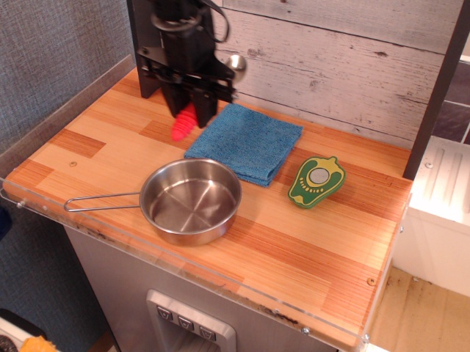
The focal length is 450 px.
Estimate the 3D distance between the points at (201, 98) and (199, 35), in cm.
5.6
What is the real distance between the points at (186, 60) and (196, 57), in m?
0.013
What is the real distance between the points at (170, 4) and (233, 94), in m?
0.096
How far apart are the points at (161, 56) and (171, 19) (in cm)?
5.7
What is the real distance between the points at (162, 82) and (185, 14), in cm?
8.1
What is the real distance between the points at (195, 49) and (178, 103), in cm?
7.2
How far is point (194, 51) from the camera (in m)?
0.398
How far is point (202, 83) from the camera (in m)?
0.413
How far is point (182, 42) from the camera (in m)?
0.382
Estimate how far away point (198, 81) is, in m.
0.423
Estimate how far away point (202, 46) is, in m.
0.406
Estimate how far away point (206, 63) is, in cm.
41.0
